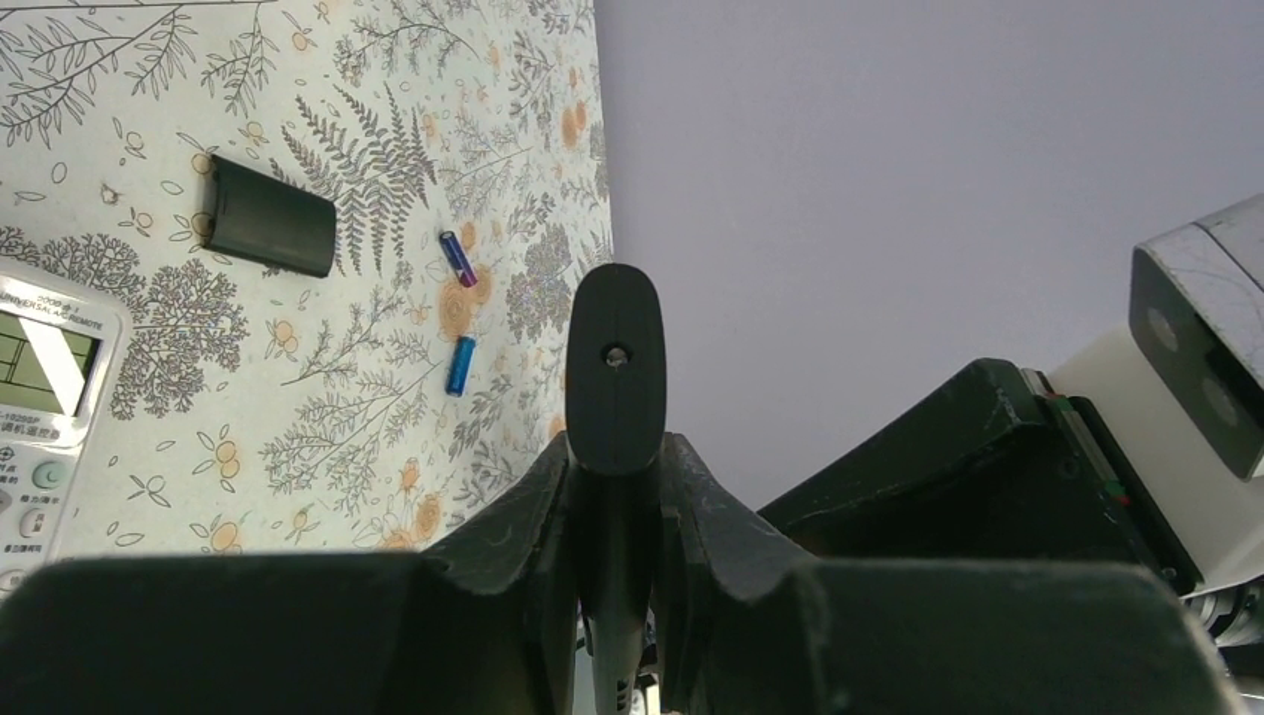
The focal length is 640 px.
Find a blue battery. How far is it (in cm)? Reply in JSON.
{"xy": [462, 353], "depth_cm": 44.8}
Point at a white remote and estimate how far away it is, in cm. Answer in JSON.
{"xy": [63, 321], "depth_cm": 19.3}
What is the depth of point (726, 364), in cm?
83.9
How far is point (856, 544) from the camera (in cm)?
18.7
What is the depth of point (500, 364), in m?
0.517
